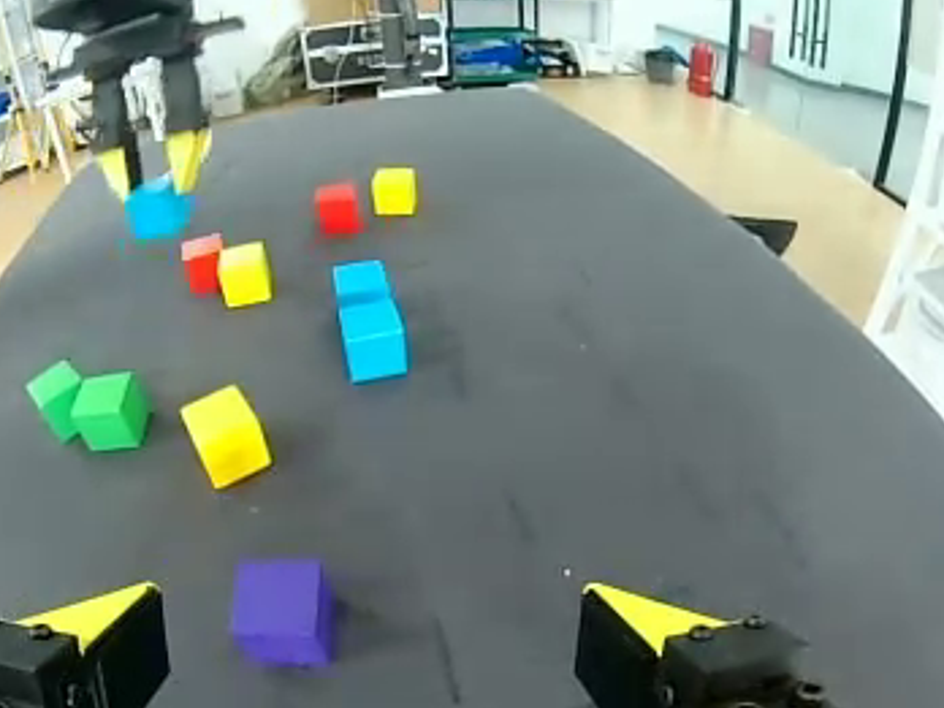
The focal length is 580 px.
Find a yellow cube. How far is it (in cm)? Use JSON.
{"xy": [221, 424], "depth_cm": 24.8}
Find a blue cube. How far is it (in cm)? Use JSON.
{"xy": [378, 356], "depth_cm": 29.8}
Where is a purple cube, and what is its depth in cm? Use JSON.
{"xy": [280, 614], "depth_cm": 17.8}
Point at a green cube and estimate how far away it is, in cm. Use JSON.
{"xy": [112, 410], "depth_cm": 26.4}
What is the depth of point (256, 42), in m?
3.693
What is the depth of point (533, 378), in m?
0.298
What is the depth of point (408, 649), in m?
0.196
